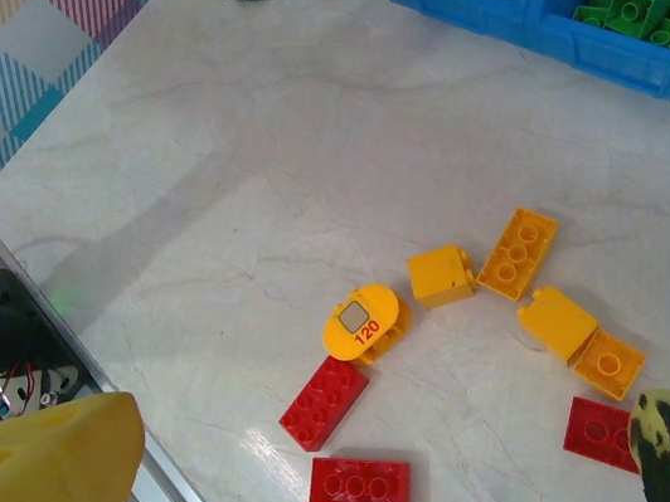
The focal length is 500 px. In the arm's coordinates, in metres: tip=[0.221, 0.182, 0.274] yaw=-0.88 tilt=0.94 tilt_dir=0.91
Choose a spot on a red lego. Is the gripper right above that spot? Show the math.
Red lego: pixel (345, 486)
Going straight down, the gripper lands at: (501, 451)
Error right in the picture ≈ -0.102 m
Error up in the picture ≈ -0.020 m
Picture right, in the arm's axes = (cos(yaw), sin(yaw)) = (cos(-0.88), sin(-0.88)) = (0.637, -0.771)
Picture up, in the arm's axes = (-sin(yaw), cos(yaw)) = (0.771, 0.637)
Move = error right · picture right + error up · picture up = -0.102 · (0.637, -0.771) + (-0.020) · (0.771, 0.637) = (-0.080, 0.066) m
Target = tip + move = (0.221, 0.182) + (-0.080, 0.066) = (0.141, 0.248) m
Distance to move = √((-0.080)² + 0.066²) = 0.104 m
Lined up (within 0.02 m)? 0.104 ≥ 0.02, so no
